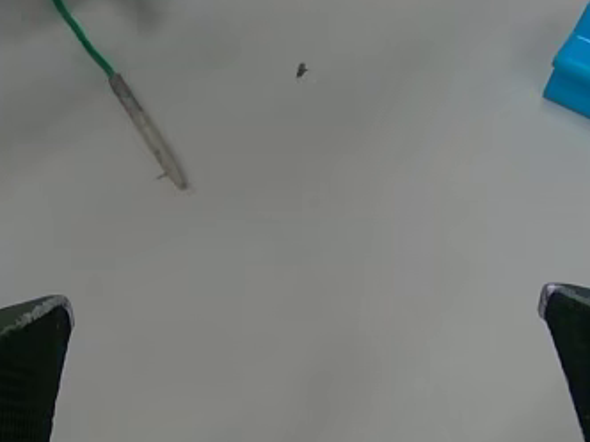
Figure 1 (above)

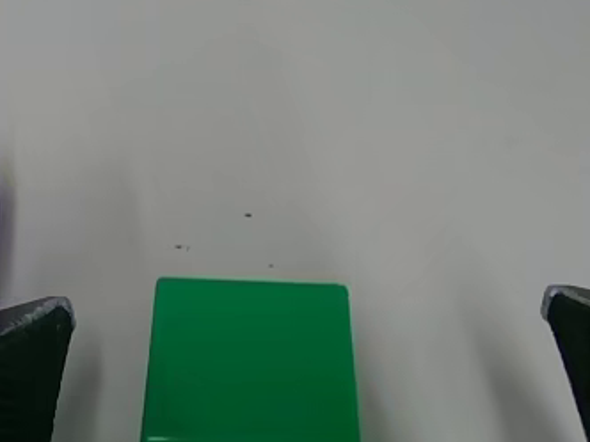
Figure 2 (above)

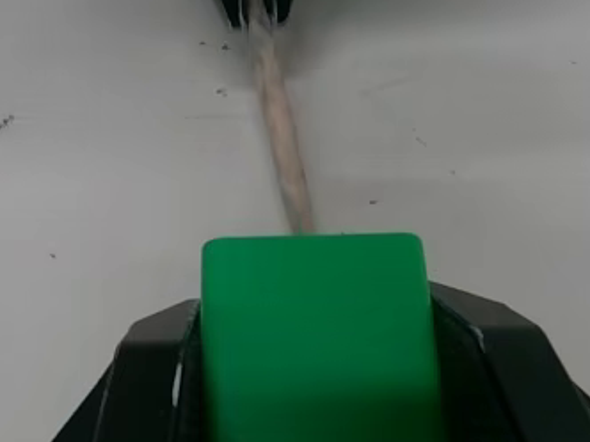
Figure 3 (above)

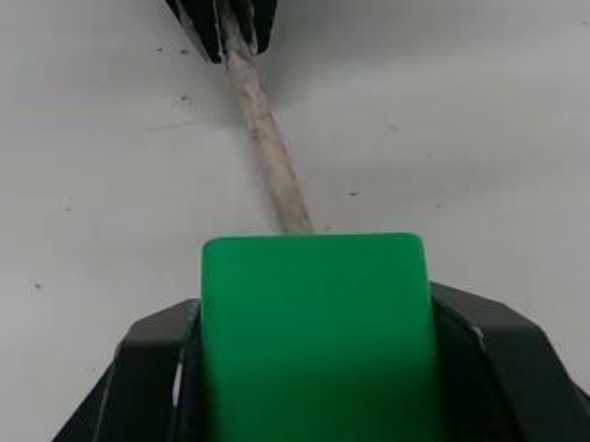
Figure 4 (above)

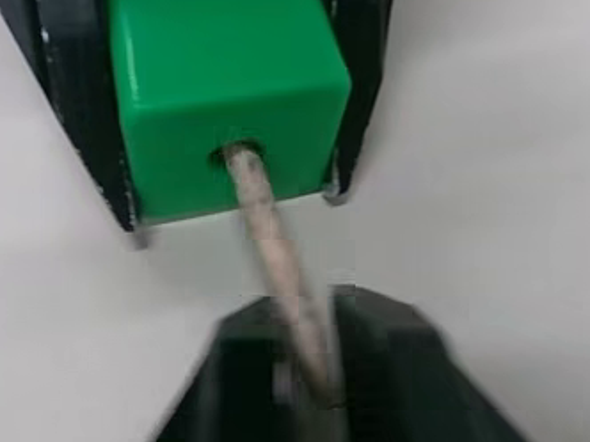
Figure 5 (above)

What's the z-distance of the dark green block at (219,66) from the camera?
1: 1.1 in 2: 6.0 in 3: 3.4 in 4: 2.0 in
3
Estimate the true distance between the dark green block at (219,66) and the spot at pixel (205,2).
0.4 in
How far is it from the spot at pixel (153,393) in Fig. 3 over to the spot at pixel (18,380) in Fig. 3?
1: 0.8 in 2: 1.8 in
2
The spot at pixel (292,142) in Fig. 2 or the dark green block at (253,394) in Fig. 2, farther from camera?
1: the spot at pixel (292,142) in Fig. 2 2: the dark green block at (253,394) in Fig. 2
1
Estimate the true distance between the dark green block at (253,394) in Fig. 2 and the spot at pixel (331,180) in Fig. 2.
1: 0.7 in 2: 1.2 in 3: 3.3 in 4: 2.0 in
3
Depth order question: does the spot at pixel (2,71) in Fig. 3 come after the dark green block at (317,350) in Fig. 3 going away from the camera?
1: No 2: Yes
2
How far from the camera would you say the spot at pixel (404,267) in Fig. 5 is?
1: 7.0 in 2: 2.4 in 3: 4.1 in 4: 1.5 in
3
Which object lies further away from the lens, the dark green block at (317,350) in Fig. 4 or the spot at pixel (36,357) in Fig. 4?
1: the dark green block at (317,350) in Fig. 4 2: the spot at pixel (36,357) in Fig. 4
2
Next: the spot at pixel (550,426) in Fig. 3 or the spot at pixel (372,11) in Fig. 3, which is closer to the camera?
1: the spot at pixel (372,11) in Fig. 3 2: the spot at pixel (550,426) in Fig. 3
2
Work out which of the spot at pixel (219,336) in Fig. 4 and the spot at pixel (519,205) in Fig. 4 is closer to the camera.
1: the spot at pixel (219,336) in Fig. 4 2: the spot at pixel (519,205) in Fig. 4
1
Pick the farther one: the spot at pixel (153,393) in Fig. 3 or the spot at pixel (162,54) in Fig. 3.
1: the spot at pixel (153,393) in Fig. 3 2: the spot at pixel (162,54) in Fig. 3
2
